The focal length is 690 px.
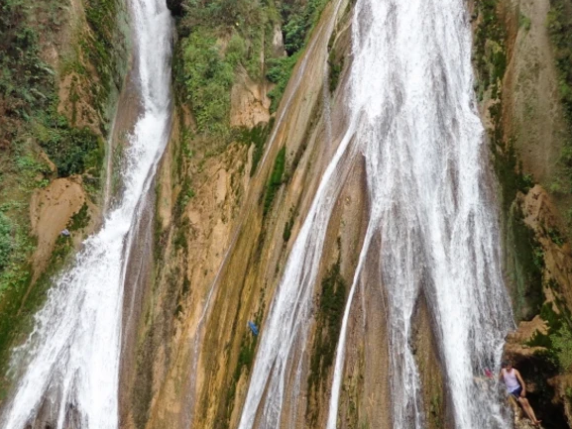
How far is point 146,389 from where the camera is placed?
16.5m

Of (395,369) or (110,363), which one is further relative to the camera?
(110,363)

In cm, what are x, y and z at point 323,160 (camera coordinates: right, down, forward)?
(94, -139, 1739)

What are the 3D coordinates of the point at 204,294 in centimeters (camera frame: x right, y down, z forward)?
(-213, 209, 1799)

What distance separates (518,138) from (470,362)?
5874 mm

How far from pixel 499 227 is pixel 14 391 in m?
11.7

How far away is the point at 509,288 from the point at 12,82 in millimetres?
16811

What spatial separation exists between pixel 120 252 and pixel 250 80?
744 centimetres

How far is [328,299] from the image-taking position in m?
14.5

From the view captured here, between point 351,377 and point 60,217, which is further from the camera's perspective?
point 60,217

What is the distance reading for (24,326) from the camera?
17.5 m

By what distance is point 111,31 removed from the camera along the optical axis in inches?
1009

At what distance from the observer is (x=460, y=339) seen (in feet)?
45.2

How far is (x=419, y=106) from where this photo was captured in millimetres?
18022

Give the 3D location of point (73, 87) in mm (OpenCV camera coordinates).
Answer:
(-7179, -4294, 22919)

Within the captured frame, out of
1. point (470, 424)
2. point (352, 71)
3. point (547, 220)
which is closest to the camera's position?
point (470, 424)

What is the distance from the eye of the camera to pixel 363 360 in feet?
44.6

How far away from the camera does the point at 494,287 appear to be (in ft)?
46.8

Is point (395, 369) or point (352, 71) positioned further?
point (352, 71)

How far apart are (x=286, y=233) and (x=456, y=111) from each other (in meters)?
5.47

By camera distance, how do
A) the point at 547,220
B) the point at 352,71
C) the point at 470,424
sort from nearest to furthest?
the point at 470,424, the point at 547,220, the point at 352,71

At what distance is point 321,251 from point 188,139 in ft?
27.3

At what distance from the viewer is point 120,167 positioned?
73.7 feet
